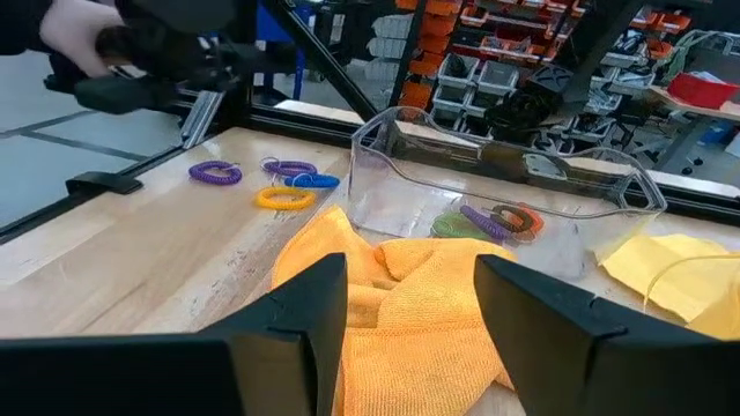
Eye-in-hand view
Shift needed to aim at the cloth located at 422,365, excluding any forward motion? 2.4cm right, 12.1cm down
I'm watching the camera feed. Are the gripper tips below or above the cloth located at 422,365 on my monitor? above
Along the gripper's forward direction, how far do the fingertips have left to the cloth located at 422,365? 9.1cm
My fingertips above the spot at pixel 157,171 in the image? no
